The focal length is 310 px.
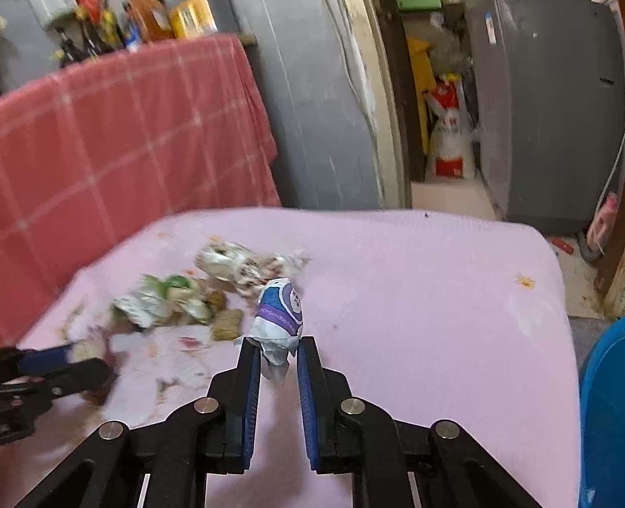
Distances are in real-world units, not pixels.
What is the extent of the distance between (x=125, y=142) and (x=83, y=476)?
15.51 inches

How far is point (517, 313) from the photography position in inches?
5.81

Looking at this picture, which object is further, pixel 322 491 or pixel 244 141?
pixel 244 141

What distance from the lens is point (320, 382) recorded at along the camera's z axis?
0.292 ft

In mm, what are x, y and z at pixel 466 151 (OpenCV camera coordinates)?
(759, -496, 1318)

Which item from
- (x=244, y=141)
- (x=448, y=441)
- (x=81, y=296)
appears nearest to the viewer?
(x=448, y=441)

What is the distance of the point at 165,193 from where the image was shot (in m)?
0.409

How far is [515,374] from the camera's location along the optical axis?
0.120 meters

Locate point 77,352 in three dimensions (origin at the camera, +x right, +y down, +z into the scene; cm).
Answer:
(-15.6, 6.6, 15.7)

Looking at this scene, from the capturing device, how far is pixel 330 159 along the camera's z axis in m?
0.678

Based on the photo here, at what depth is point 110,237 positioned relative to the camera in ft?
1.110

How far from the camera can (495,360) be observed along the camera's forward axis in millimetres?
129

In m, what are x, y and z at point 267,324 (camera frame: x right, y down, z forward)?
(-0.017, 0.026, 0.113)

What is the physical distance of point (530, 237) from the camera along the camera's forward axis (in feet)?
0.685

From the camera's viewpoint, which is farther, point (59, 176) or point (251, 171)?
point (251, 171)

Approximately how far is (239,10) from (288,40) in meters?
0.136

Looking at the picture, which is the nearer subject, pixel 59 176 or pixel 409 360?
pixel 409 360

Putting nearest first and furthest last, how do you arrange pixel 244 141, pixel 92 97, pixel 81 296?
pixel 81 296
pixel 92 97
pixel 244 141

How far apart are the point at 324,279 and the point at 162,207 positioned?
1.016 ft

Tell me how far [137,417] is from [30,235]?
0.262 meters

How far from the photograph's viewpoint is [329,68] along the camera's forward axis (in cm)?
55.0

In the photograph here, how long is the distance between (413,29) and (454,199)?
34.02 inches

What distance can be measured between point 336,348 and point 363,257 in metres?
0.084
